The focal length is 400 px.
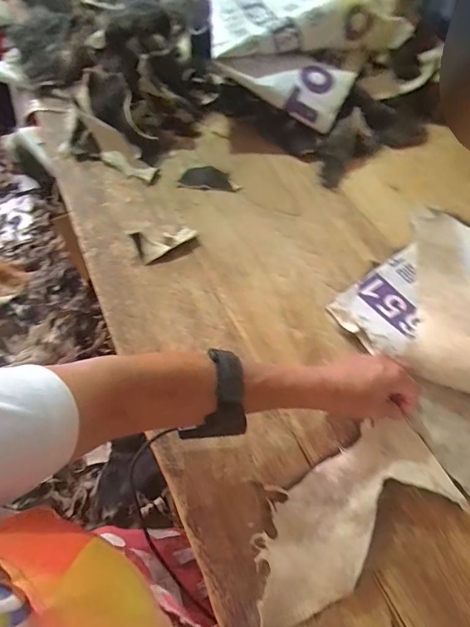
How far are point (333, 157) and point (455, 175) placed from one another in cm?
22.1

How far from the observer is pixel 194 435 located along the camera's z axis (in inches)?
16.06

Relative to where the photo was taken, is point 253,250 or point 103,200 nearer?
point 253,250

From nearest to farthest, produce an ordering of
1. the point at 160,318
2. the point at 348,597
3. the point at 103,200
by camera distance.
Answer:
the point at 348,597 < the point at 160,318 < the point at 103,200

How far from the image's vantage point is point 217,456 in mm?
434

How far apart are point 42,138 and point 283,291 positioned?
22.91 inches

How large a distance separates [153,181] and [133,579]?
598mm

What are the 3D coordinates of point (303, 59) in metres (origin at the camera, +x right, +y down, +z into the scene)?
(0.127, -0.474, 0.742)

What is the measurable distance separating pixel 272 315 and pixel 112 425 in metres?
0.280

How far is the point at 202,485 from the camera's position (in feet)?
1.363

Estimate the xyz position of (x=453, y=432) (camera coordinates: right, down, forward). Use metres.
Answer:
(0.242, 0.132, 0.440)

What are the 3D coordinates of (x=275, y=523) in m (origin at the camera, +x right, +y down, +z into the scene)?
(0.039, 0.203, 0.386)

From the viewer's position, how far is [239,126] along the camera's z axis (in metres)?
0.756

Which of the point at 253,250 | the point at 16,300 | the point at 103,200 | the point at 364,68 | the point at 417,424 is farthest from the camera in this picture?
the point at 16,300

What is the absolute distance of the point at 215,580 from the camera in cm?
37.0

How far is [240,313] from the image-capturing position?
1.764 feet

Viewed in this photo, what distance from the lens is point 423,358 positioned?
45.3cm

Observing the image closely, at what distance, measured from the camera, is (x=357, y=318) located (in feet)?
1.680

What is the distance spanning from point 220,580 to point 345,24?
0.888 metres

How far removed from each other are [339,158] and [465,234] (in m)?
0.256

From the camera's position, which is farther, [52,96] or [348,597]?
[52,96]

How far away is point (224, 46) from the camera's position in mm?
685

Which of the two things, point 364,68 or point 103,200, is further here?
point 364,68
